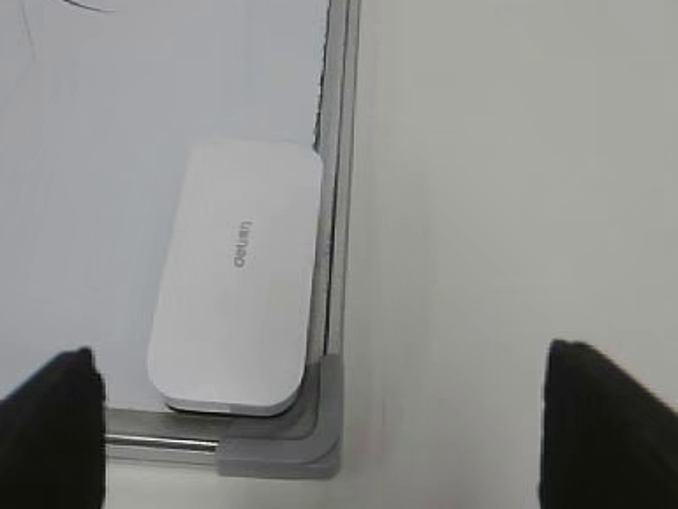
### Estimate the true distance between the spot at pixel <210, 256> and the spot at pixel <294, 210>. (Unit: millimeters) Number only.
42

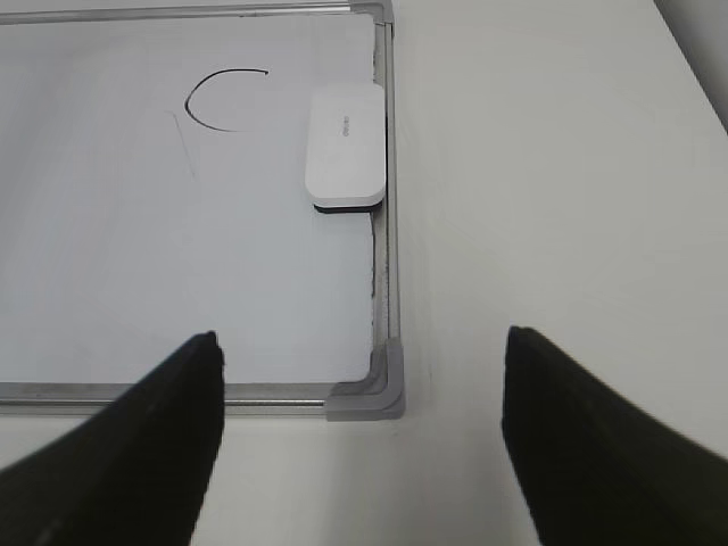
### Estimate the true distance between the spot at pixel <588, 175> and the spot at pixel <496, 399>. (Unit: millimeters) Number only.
207

